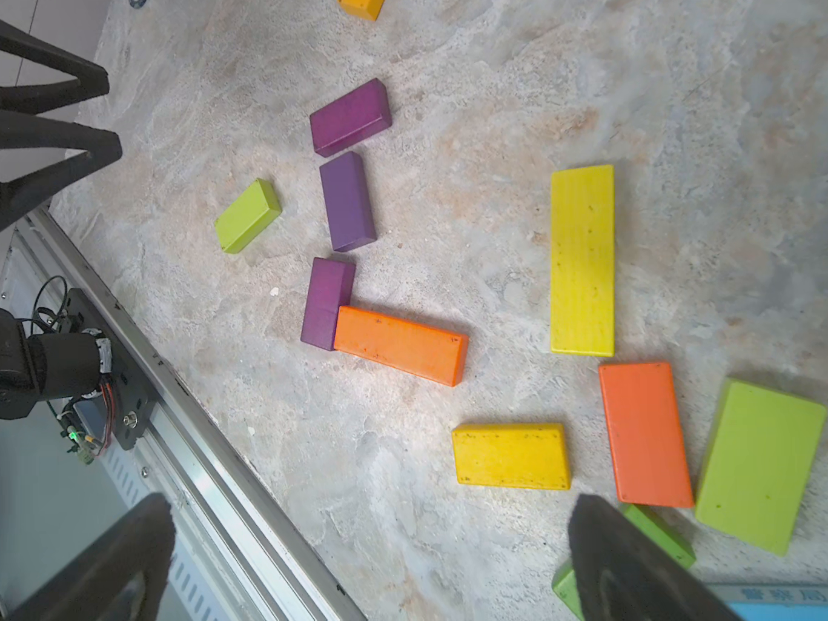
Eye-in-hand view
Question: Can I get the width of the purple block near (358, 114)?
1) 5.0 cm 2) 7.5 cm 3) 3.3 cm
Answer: 3

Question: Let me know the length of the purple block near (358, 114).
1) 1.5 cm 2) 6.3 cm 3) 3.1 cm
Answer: 2

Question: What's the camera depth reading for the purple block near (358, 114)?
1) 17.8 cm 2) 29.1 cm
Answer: 2

